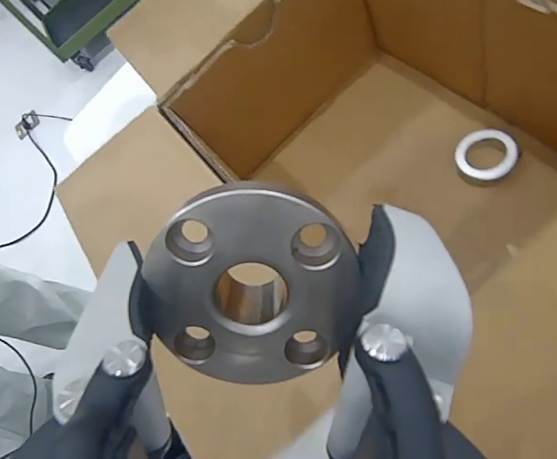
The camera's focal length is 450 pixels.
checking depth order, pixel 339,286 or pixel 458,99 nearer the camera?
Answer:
Pixel 339,286 is closer to the camera.
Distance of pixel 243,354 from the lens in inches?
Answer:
I'd say 4.6 inches.
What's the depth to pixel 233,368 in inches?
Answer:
The camera is 4.6 inches from pixel 233,368.
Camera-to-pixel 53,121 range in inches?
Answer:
Close to 71.2 inches.
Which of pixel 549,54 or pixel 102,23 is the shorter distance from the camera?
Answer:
Pixel 549,54.
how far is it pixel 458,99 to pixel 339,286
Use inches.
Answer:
Roughly 16.1 inches in a straight line.
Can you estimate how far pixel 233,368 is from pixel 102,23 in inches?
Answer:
roughly 76.8 inches
